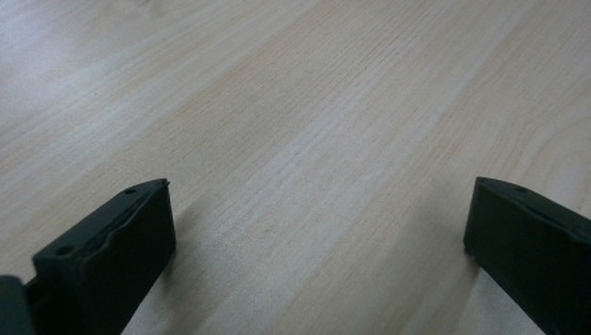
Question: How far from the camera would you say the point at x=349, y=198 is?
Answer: Looks like 0.108 metres.

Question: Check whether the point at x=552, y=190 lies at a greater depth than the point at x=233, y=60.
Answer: No.

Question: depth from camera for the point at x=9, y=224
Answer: Depth: 0.103 metres.

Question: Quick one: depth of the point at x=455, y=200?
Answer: Close to 0.108 metres.

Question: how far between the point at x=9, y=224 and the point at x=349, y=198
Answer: roughly 0.118 metres

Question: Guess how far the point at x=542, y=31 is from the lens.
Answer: That's 0.150 metres.

